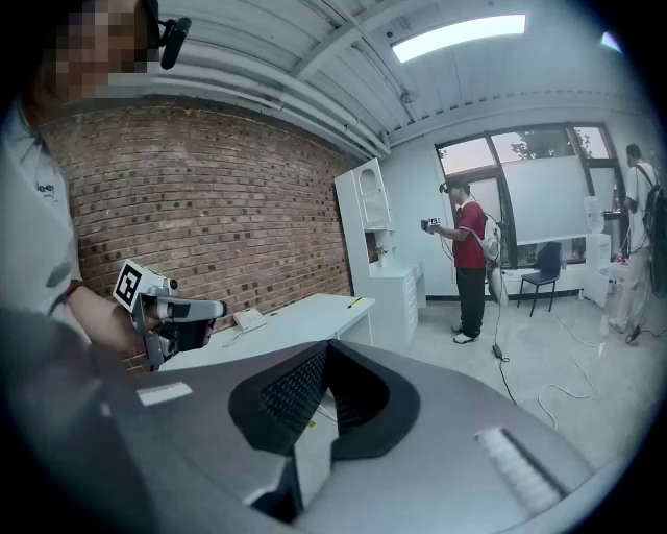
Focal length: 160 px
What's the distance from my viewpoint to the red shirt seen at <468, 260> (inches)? 43.6 in
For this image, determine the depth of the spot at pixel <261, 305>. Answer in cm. 107.0 cm
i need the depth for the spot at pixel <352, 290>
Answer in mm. 1894 mm
